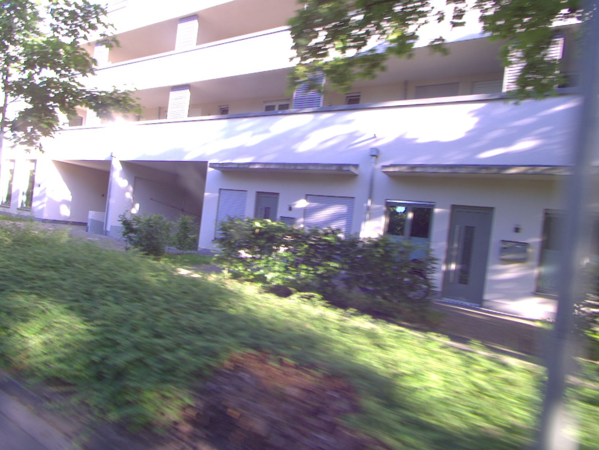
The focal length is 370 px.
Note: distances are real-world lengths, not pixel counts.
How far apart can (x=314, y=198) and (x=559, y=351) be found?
25.0ft

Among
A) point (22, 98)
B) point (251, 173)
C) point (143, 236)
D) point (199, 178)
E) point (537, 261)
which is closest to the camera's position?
point (22, 98)

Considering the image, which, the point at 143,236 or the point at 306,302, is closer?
the point at 306,302

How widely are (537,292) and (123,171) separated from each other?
17.3 m

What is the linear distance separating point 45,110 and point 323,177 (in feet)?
25.0

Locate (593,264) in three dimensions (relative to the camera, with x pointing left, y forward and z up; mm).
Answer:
(-1316, 1715, -174)

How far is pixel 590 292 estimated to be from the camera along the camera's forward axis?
1745 millimetres

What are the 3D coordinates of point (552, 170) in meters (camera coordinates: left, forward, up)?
(-5.59, 8.48, 1.16)

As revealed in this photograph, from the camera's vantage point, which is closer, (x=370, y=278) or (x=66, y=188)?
(x=370, y=278)

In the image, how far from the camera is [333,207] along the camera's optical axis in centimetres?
1184

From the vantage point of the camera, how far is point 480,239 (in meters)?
9.80

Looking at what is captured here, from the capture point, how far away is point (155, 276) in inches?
178

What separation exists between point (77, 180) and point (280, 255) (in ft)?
64.1

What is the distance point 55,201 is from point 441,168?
70.2 ft

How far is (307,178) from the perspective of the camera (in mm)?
12279

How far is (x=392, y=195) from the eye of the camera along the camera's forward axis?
35.6 feet

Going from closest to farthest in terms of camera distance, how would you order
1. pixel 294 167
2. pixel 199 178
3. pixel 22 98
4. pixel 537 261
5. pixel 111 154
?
1. pixel 22 98
2. pixel 537 261
3. pixel 294 167
4. pixel 111 154
5. pixel 199 178

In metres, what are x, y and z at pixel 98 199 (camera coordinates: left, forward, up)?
(13.05, 23.44, 1.61)

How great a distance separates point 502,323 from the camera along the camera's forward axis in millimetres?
7776

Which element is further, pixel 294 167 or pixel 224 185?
pixel 224 185

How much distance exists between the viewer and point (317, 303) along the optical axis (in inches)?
300

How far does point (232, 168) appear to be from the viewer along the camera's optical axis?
13042 mm

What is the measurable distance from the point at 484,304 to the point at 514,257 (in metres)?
1.35
